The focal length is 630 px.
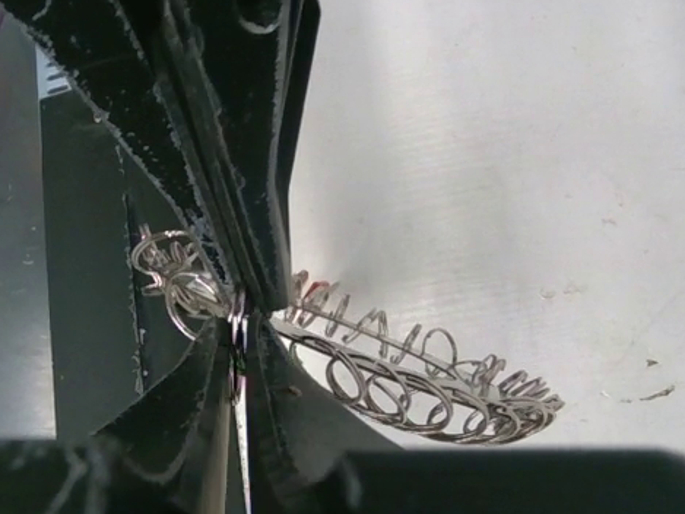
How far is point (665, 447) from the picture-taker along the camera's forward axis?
0.354 meters

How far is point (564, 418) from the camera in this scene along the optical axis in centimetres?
36.0

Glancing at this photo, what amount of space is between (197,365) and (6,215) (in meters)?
0.394

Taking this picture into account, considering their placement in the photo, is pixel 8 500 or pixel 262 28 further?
pixel 262 28

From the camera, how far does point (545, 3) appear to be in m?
0.393

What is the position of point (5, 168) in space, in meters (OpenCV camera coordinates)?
(-0.250, -0.066, 0.434)

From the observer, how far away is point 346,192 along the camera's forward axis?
395 mm

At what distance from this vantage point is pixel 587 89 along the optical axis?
15.07 inches

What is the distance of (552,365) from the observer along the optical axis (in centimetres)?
36.5

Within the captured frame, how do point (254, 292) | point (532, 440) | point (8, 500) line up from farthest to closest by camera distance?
point (532, 440) → point (254, 292) → point (8, 500)

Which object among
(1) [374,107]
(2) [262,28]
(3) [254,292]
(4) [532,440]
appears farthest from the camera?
(1) [374,107]

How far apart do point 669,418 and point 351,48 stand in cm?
27.6

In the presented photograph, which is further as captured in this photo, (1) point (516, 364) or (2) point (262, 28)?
(1) point (516, 364)

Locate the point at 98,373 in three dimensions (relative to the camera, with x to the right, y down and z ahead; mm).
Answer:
(-163, 78, 402)

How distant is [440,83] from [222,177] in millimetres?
295

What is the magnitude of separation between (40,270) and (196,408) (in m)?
0.383

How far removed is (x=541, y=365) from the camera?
14.41 inches

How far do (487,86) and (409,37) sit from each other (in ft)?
0.189

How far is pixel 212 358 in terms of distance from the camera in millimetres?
111

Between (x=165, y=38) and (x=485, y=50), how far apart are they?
1.063 ft

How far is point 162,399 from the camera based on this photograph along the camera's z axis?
3.55 inches

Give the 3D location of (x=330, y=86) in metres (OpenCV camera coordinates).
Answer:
(-0.009, -0.109, 0.406)

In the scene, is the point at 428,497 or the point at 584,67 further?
the point at 584,67
